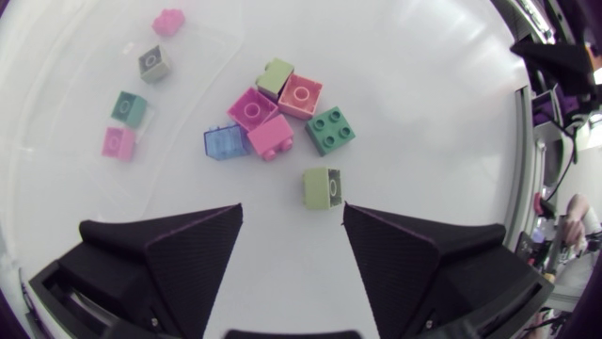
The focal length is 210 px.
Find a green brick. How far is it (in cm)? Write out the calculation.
Pixel: (329, 130)
Endpoints: (312, 140), (345, 120)
Apparent size = √((345 - 312)² + (140 - 120)²) = 39 px
Real size ≈ 3.4 cm
Distance = focal length × real size / apparent size = 210 × 3.4 / 39 = 18.3 cm
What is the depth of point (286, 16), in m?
0.215
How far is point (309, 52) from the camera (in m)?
0.208
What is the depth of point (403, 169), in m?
0.194
